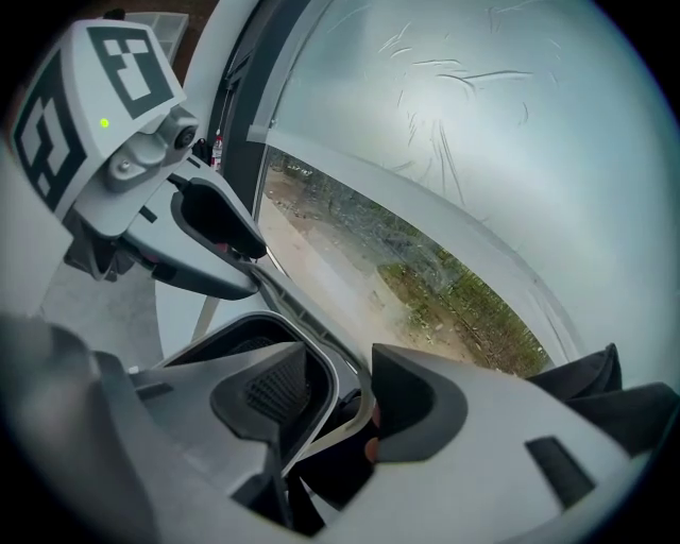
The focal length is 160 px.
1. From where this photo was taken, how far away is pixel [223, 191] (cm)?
10 centimeters.
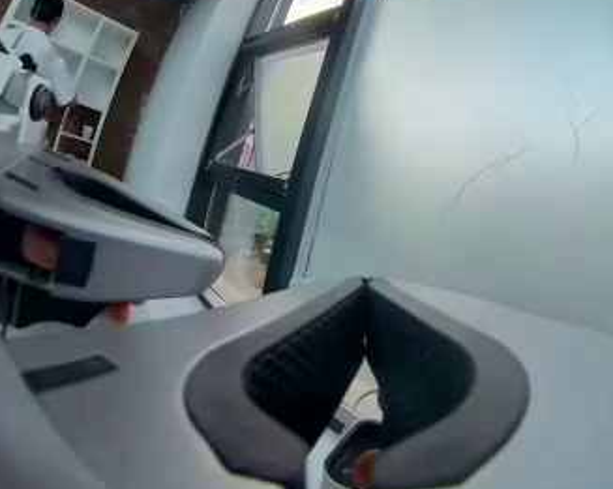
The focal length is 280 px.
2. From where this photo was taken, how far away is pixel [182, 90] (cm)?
146 centimeters.
